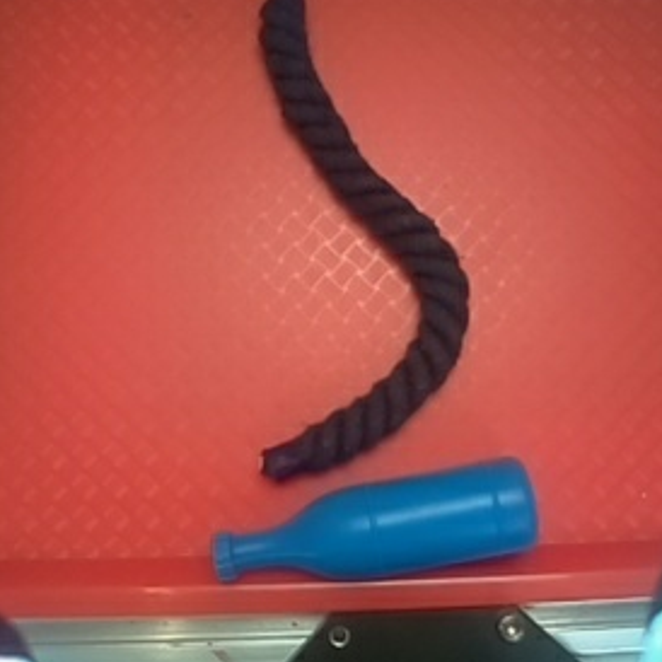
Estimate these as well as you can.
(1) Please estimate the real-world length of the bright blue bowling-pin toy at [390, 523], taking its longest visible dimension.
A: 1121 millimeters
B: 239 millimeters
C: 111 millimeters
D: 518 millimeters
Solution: C: 111 millimeters
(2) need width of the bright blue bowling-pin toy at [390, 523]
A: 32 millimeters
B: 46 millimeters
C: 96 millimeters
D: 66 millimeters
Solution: A: 32 millimeters
